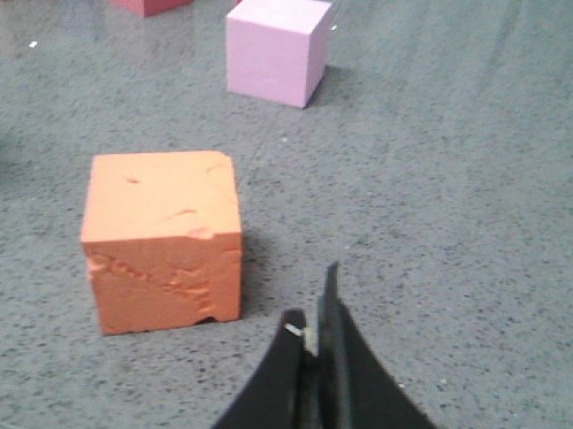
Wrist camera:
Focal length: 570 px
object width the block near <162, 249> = 6.2 cm
